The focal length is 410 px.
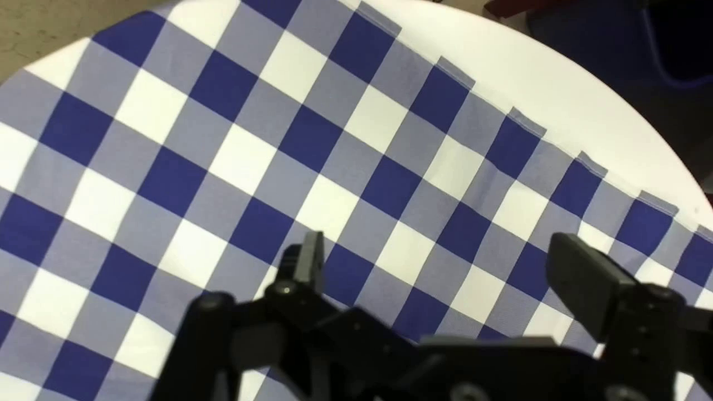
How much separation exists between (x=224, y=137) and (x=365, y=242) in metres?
0.146

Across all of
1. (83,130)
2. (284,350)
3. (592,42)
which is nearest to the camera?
(284,350)

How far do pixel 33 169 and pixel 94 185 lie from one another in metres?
0.044

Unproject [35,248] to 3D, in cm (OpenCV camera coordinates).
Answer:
(-25.2, 3.6, 31.8)

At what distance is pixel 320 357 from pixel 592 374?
2.24 inches

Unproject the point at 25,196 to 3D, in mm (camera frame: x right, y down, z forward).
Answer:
(-256, -4, 314)

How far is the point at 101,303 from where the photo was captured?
32.9cm

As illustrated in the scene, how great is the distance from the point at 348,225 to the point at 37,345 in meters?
0.265

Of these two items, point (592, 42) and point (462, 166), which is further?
point (592, 42)

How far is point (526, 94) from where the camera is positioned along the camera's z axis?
0.363 meters

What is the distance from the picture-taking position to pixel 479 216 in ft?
1.207

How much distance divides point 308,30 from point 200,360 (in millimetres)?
301

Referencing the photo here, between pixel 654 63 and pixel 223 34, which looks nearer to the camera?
pixel 223 34

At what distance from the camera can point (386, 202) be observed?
1.164ft

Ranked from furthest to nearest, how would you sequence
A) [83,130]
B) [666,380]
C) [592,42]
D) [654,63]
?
[592,42]
[654,63]
[83,130]
[666,380]

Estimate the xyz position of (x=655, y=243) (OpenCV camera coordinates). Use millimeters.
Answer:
(286, 40, 395)

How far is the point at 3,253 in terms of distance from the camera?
0.316 metres

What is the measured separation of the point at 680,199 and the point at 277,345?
0.436 meters

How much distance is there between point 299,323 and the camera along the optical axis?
10.2 centimetres

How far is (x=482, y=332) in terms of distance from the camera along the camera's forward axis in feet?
1.241

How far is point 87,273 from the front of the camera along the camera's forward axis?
32.5 cm

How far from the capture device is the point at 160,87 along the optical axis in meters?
0.322

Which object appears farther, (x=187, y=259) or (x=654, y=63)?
(x=654, y=63)
